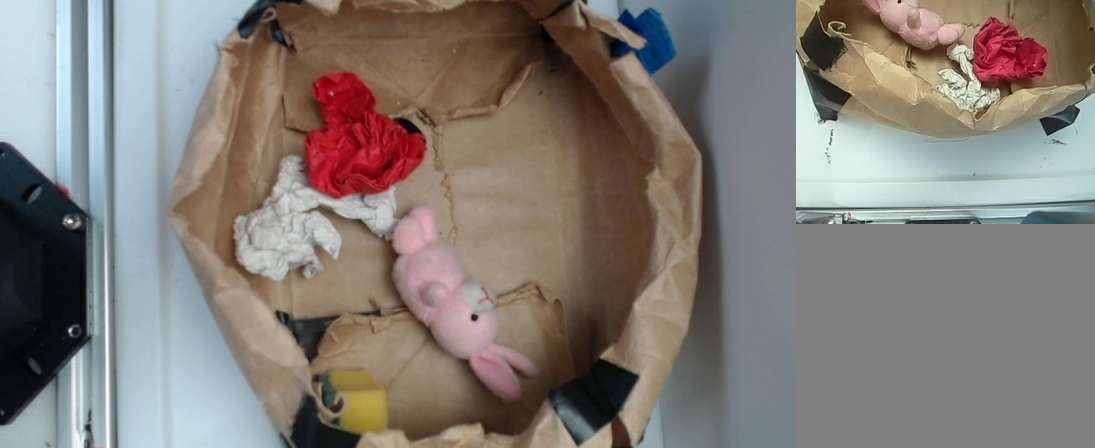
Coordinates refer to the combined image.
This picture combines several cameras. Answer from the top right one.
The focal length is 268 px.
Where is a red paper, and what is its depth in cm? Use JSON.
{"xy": [1008, 51], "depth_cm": 22.6}
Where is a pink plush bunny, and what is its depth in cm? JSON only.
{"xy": [910, 18], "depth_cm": 23.9}
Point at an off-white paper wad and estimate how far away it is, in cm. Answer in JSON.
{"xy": [966, 88], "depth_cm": 23.7}
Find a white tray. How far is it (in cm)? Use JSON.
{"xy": [944, 162], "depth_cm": 26.8}
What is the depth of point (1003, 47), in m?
0.23
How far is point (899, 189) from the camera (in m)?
0.27
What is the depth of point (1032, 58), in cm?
22.6
